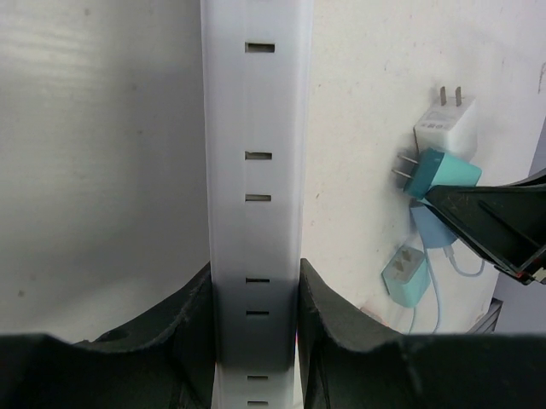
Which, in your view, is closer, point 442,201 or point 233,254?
point 233,254

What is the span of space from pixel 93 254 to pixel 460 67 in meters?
0.34

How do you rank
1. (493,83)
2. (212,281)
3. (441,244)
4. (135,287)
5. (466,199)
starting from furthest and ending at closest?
1. (493,83)
2. (441,244)
3. (466,199)
4. (135,287)
5. (212,281)

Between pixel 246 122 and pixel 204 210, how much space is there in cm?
8.4

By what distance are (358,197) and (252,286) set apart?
0.16 m

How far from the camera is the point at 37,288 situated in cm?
12.8

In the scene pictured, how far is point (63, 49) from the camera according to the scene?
4.49 inches

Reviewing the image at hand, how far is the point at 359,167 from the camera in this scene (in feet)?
0.80

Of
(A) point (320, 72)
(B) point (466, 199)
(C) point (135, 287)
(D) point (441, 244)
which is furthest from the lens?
(D) point (441, 244)

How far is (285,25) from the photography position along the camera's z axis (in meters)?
0.09

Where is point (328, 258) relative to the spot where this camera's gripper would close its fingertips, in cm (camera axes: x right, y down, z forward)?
(4.5, 1.4, 10.1)

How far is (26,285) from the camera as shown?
0.412 feet

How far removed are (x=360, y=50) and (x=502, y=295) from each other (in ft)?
2.33

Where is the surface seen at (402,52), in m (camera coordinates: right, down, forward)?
(0.091, -0.114, 0.243)

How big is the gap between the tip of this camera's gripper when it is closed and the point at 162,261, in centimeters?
5.0

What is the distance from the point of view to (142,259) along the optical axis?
0.15 metres

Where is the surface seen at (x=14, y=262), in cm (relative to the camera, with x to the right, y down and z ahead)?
(-9.8, 2.0, 12.1)

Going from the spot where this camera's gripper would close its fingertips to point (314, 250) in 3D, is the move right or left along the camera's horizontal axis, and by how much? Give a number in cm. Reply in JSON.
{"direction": "right", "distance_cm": 3.3}

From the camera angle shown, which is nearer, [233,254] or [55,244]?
[233,254]

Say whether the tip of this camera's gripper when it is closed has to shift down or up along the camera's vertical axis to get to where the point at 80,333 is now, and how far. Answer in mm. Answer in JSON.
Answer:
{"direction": "down", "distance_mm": 31}

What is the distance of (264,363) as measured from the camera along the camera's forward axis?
0.388 feet

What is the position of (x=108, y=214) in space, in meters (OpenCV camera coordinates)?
(-0.071, 0.003, 0.138)

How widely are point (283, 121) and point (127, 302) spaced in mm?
116

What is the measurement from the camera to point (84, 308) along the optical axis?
14.2 cm

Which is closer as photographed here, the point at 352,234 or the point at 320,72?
the point at 320,72

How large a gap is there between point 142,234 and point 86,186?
32mm

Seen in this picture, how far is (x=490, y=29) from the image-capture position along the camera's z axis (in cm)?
32.8
